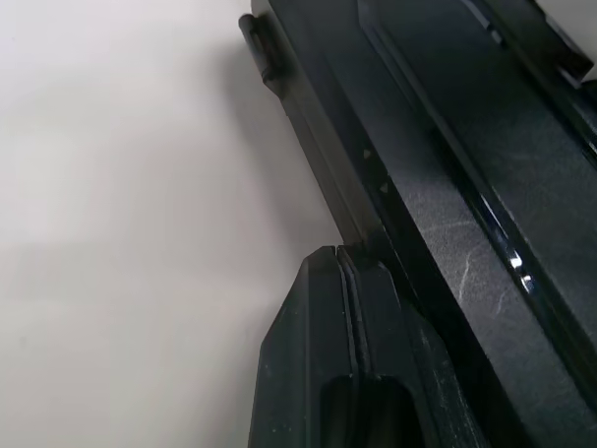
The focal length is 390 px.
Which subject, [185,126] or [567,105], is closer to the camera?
[567,105]

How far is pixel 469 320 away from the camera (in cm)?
6.7

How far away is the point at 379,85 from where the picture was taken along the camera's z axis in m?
0.091

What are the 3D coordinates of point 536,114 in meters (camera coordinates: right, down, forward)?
(0.057, -0.026, 0.092)

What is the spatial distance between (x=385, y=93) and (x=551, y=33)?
6.1cm

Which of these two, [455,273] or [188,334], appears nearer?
[455,273]

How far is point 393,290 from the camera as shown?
69mm

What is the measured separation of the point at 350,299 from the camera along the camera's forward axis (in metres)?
0.067

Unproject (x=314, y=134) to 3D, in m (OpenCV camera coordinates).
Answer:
(0.004, -0.024, 0.103)

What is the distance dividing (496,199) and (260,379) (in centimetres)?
5.9

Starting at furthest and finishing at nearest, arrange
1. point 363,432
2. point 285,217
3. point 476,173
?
point 285,217 → point 476,173 → point 363,432

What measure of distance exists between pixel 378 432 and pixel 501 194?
0.054m

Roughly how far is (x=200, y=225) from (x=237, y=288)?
0.068 ft

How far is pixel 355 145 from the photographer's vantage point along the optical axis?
0.085 meters

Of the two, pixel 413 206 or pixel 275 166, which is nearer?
pixel 413 206

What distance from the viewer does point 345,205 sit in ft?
0.310

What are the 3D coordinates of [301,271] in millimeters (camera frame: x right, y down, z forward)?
(0, 9, 75)

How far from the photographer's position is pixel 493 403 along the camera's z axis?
6.4cm

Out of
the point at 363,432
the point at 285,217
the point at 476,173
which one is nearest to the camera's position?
the point at 363,432

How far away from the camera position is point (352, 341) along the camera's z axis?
2.39 inches

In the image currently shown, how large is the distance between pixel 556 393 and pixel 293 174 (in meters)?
0.081

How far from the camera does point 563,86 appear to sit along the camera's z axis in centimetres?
9.9
